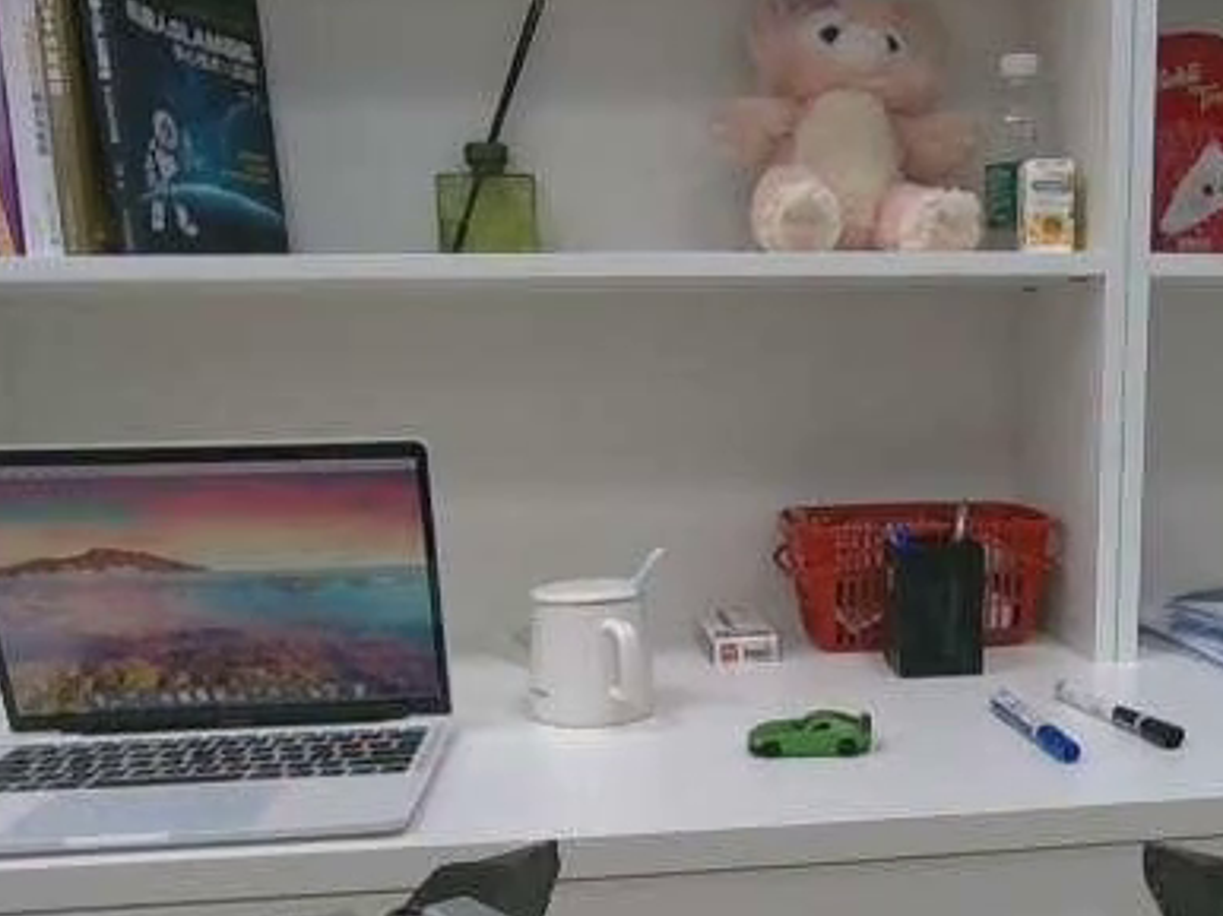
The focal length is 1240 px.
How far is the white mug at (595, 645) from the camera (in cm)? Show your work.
Physical size ≈ 10.8 cm
Edges: (595, 578), (595, 727)
Apparent size = 727 - 578 = 149 px
Depth = focal length × physical size / apparent size = 1240 × 10.8 / 149 = 89.9 cm
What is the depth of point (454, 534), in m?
1.180
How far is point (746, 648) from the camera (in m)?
1.092
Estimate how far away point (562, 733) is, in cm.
88.8
